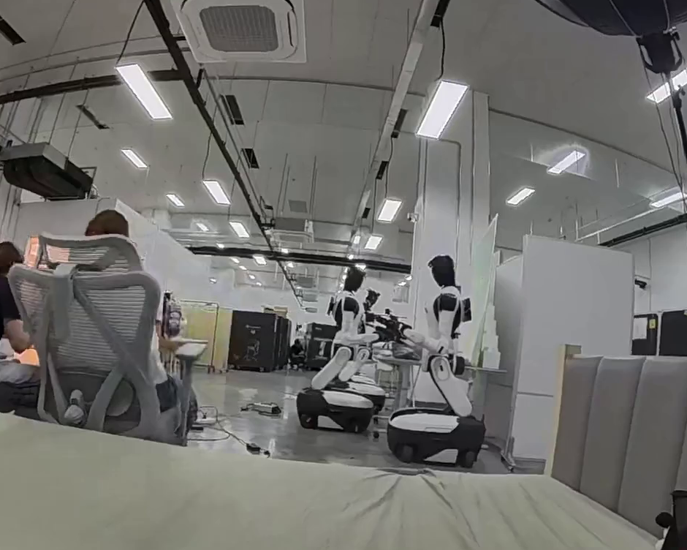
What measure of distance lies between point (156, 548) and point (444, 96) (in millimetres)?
4367

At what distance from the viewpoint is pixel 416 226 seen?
6.209 meters

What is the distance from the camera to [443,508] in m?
0.710

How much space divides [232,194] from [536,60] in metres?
5.736

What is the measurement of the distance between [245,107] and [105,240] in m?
6.401

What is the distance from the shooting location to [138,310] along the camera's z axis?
1075 mm

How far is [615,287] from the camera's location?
2.841 m

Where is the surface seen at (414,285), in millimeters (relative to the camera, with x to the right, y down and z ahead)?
(1006, 137, 5920)

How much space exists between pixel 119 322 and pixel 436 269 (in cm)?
243.0

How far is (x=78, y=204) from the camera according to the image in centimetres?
631.8

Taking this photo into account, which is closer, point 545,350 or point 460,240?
point 545,350

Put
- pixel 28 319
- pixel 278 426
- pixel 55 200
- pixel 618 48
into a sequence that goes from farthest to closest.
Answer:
1. pixel 55 200
2. pixel 618 48
3. pixel 278 426
4. pixel 28 319

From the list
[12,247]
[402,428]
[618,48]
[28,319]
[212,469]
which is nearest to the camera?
[212,469]

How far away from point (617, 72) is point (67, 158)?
27.042 feet

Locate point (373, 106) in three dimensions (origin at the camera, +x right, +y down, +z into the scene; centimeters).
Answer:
(47.7, -273.2, 645.4)

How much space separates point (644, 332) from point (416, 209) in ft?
11.918

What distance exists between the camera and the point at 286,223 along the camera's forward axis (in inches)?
316.22

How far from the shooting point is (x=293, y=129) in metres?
7.020

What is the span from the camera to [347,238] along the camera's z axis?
315.67 inches

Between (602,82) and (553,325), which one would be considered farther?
(602,82)

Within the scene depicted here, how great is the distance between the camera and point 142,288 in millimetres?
1060

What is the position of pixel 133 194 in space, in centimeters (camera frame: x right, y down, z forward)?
(-389.5, -166.0, 719.7)

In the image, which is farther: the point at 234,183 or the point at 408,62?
the point at 234,183
